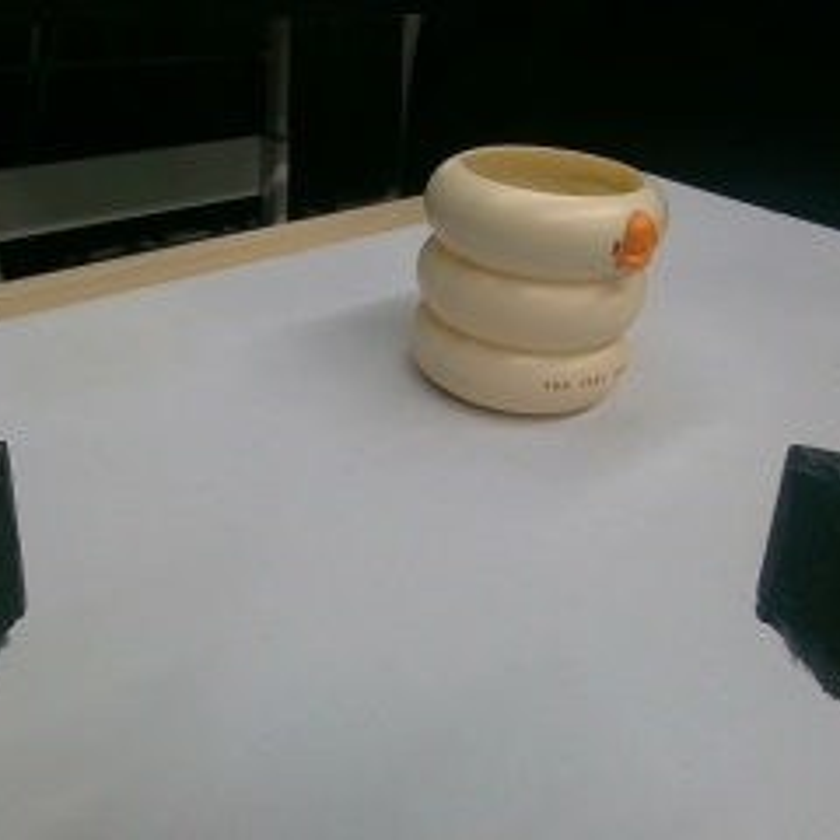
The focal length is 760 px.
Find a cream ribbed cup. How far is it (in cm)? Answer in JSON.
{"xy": [547, 218], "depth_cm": 29.3}
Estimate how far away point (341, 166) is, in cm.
240.4
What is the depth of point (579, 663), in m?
0.231
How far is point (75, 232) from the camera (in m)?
1.789
